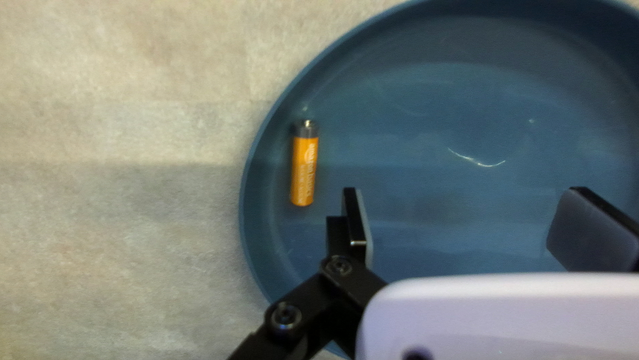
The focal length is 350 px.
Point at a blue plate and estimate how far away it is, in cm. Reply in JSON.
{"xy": [469, 98], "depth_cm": 18.0}
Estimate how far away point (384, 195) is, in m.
0.210
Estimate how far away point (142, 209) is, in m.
0.223
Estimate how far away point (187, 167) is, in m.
0.208
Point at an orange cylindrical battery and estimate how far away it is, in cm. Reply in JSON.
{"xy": [305, 133], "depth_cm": 18.0}
